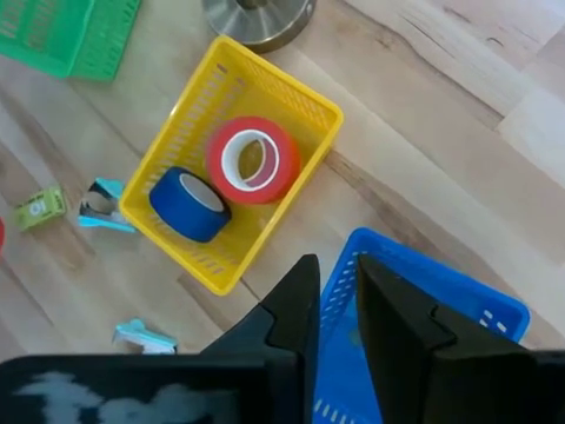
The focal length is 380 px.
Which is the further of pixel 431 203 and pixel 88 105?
pixel 88 105

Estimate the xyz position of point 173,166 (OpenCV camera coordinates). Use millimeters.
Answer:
(-84, -35, 306)

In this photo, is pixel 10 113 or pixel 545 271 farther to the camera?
pixel 10 113

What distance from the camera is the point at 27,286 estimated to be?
1.328 ft

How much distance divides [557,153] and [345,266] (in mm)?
169

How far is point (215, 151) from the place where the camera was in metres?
0.278

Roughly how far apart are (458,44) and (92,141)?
0.337m

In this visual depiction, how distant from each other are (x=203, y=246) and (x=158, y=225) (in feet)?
0.123

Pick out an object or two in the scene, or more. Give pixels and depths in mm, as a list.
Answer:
- blue tape roll [188, 203]: 282 mm
- yellow basket [323, 112]: 263 mm

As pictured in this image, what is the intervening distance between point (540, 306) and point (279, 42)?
0.280 metres

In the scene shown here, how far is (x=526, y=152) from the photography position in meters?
0.259

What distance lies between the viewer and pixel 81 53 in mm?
327

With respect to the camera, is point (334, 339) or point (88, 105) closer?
point (334, 339)

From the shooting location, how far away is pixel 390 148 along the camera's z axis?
0.290m

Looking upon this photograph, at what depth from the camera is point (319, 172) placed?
308 millimetres

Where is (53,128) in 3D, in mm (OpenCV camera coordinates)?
(-229, -83, 399)

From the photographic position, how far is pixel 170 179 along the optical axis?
0.949 feet

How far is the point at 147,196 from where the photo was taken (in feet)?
1.015
